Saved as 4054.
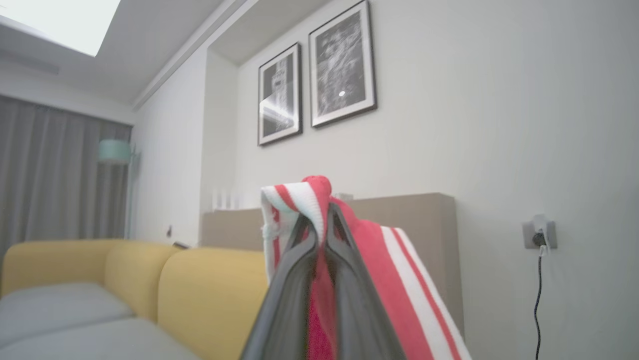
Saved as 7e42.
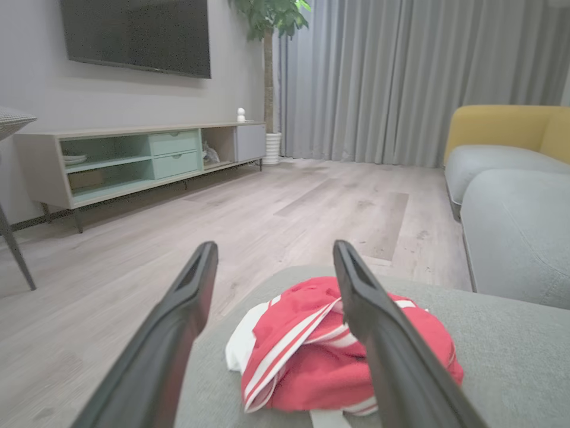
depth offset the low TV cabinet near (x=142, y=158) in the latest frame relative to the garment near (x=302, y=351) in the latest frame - 1.5 metres.
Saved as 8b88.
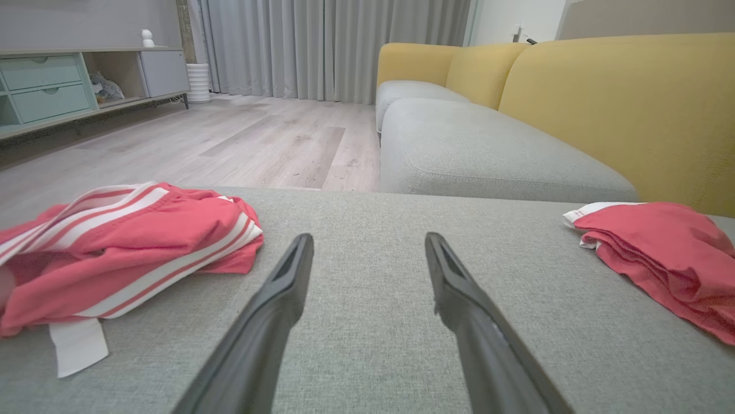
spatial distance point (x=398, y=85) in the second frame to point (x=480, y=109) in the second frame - 1.0 metres.
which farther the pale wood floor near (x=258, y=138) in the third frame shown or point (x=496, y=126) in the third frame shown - The pale wood floor near (x=258, y=138) in the third frame shown.
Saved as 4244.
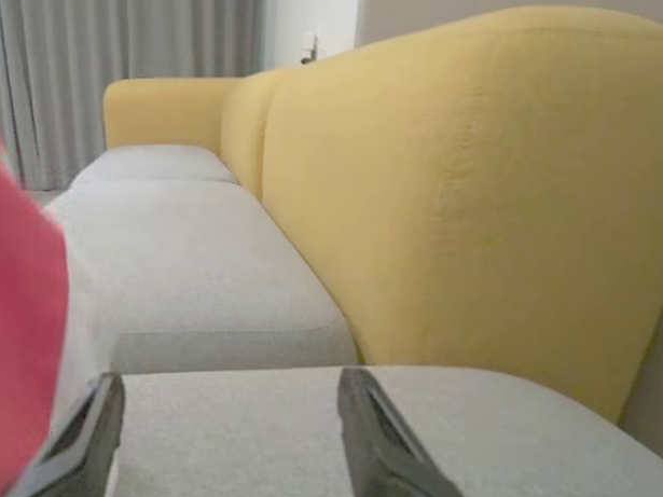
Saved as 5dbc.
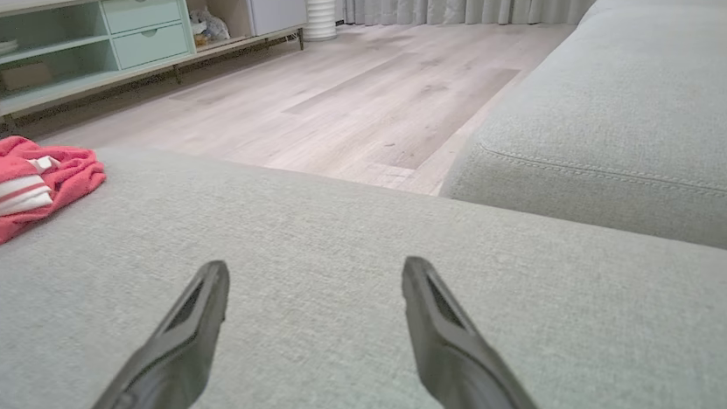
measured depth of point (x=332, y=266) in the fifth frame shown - 0.2 metres.
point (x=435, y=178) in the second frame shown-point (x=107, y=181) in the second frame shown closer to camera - Point (x=107, y=181) in the second frame shown.
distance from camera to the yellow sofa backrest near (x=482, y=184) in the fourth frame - 0.6 metres.
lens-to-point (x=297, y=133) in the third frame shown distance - 2.0 metres.
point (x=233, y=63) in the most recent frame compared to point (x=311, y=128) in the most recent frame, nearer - Point (x=311, y=128) in the most recent frame.
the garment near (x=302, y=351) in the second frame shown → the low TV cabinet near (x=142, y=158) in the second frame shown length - 1.8 metres.
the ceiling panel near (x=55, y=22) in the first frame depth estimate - 1.7 metres.
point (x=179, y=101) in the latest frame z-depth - 2.1 metres.
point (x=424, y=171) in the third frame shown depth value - 0.6 metres.
